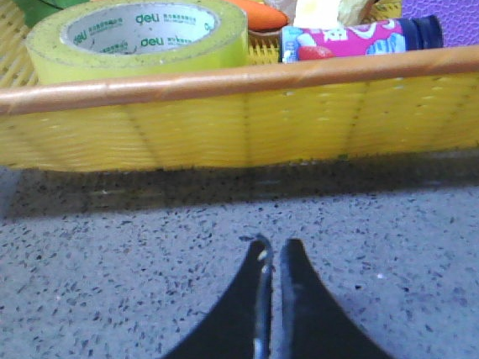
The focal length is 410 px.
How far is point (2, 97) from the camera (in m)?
0.139
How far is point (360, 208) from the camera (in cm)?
18.9
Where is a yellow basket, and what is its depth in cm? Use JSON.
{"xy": [253, 123], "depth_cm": 16.3}
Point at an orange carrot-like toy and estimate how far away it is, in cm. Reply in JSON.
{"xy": [253, 12], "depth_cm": 31.4}
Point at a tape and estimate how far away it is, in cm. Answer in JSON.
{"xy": [138, 34], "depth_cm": 26.1}
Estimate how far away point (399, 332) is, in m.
0.143
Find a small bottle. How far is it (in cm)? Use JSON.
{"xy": [362, 39], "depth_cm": 20.7}
